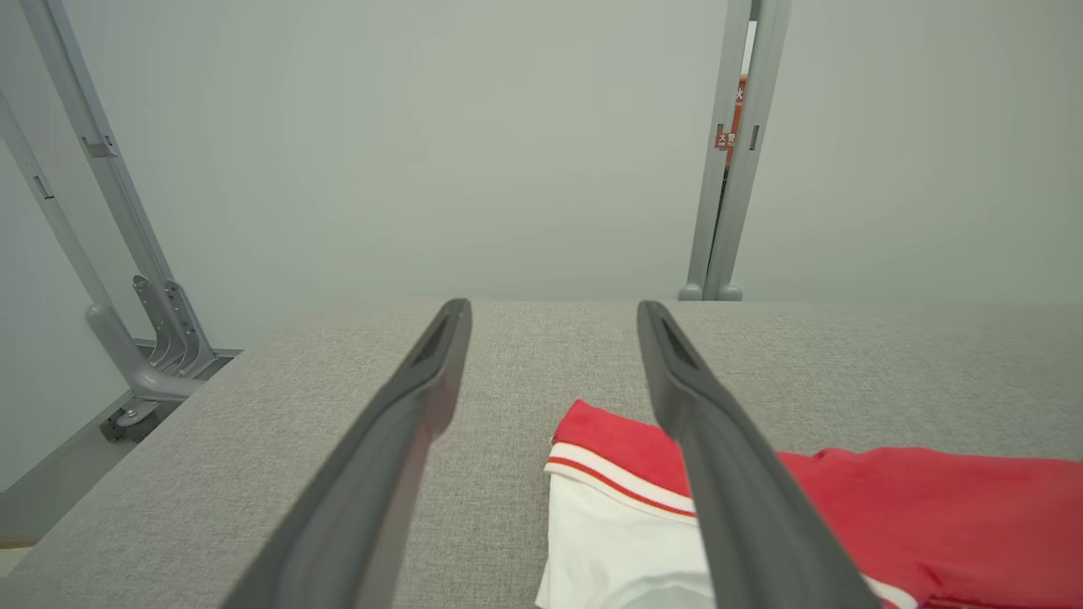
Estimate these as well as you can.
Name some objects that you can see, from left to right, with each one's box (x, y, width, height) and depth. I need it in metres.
- white partition panel: [65, 0, 660, 348]; 0.659 m
- red and white shirt: [536, 401, 547, 208]; 0.179 m
- white partition panel: [734, 0, 349, 302]; 0.585 m

